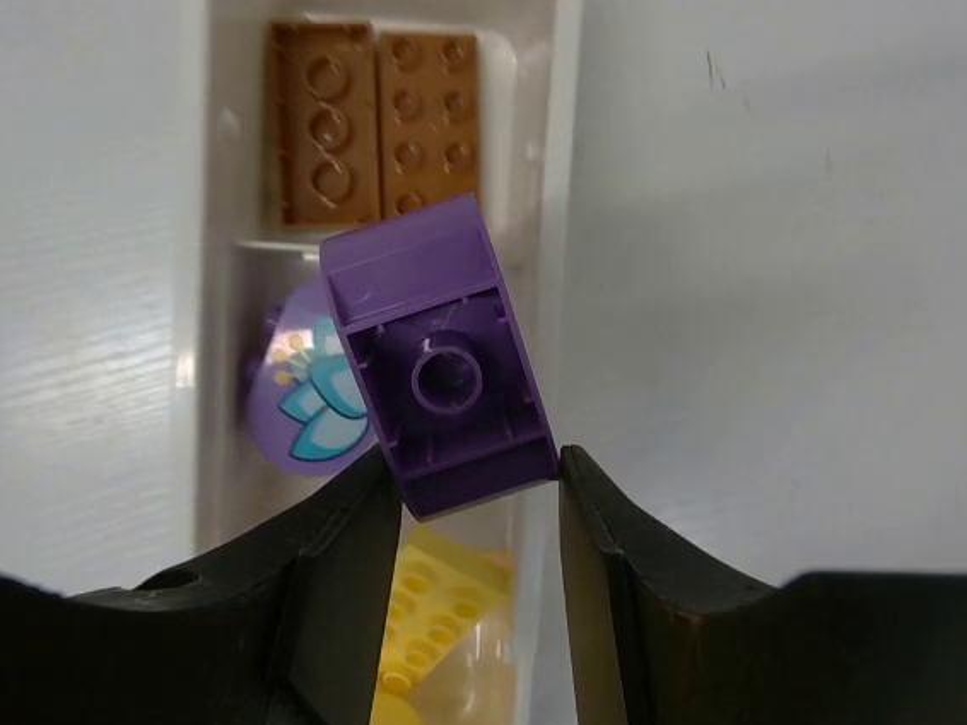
Moving at the same steady speed straight from the camera, which could the gripper reach last, the purple lego @ (412, 281) or the yellow lego @ (446, 585)? -> the yellow lego
In a camera coordinate system whose z axis points into the scene, would the yellow lego @ (446, 585) sit at a lower z than the purple lego @ (412, 281)? -> no
With y measured downward from the top of the image, whose center has the lower y number, the purple lego @ (412, 281) or the brown lego @ (322, 62)? -> the brown lego
